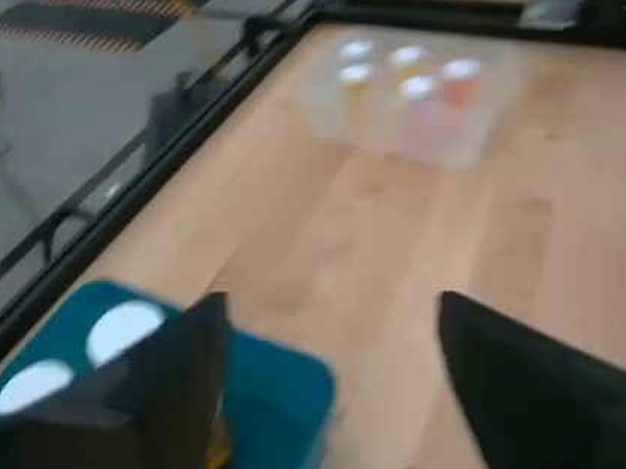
Query: Depth estimate for the spot at <414, 8>, please. Tell me briefly.
Result: 67 cm, roughly.
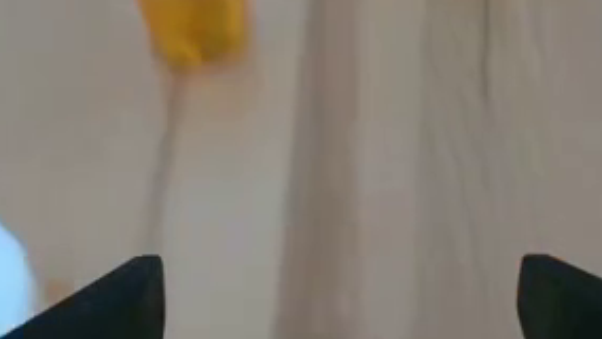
Query: Depth estimate for the spot at <136, 34>, please. Tell me briefly.
Result: 26 cm, roughly.
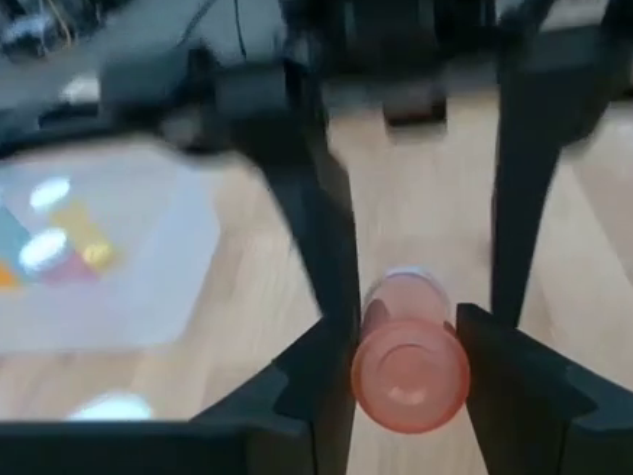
Query: Depth estimate for the spot at <89, 36>, please. Tell me briefly.
Result: 384 cm, roughly.
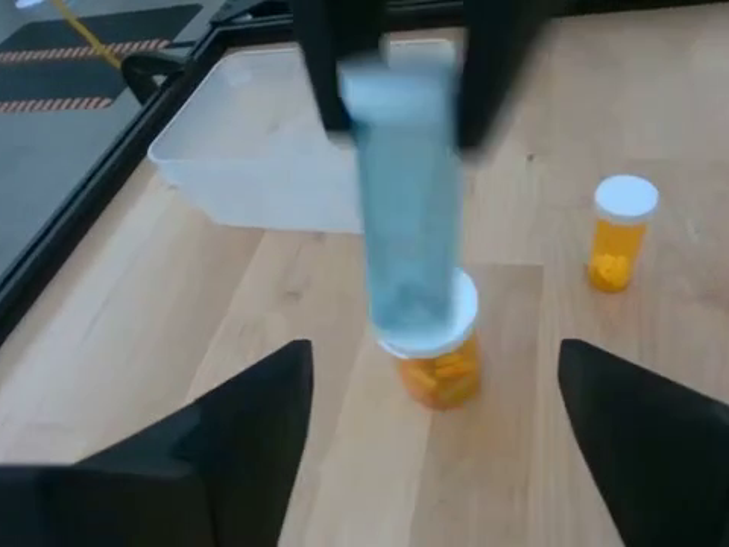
Query: Depth estimate for the spot at <129, 163>, please. Tell me briefly.
Result: 44 cm, roughly.
